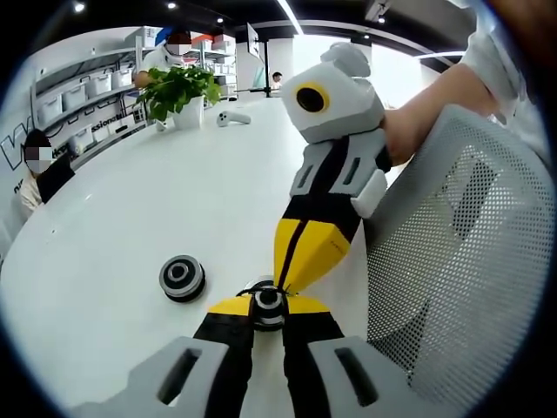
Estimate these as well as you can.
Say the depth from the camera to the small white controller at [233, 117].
59.2 cm.
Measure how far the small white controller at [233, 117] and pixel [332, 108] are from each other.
57.6 cm.
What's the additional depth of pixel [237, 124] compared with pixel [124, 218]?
39.7 cm.
